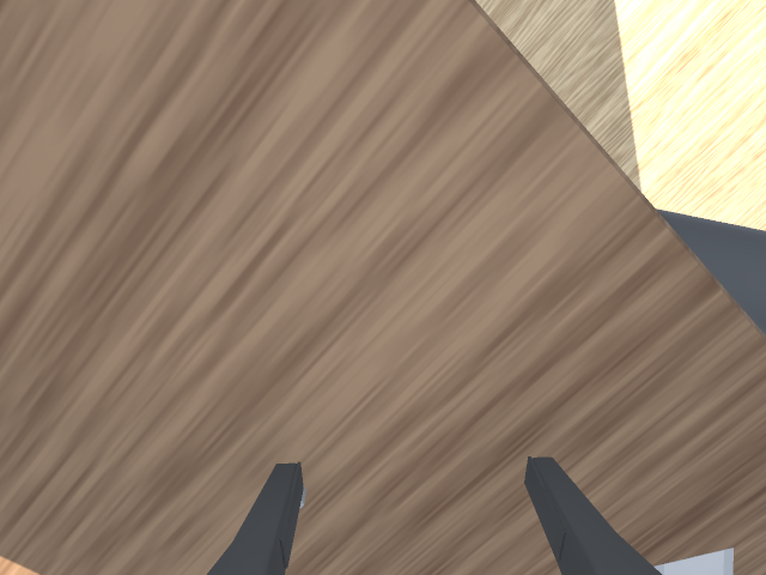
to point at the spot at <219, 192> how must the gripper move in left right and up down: The offset is 5.7 centimetres to the left and 8.5 centimetres up.
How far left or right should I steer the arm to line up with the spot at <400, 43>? Looks like 0.5 centimetres to the left.
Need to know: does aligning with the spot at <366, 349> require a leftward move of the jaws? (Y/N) Y
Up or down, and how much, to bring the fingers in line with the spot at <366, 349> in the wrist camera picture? Should be 3.4 centimetres up.
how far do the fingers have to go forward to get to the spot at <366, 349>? About 1.9 centimetres.
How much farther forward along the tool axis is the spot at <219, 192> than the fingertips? About 2.0 centimetres.
